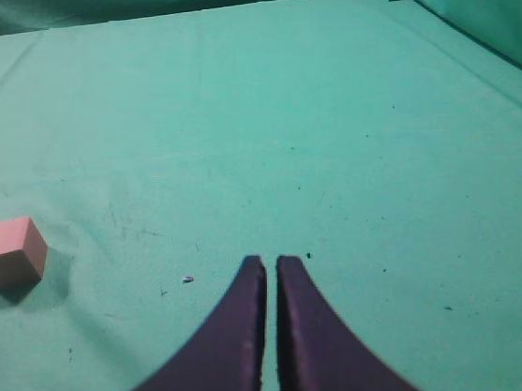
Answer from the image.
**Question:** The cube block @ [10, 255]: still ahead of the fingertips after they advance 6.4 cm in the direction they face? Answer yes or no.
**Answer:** Yes.

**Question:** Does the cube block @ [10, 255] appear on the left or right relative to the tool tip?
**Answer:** left

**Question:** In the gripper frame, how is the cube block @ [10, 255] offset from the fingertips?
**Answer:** 15.8 cm to the left; 10.1 cm down; 14.3 cm forward.

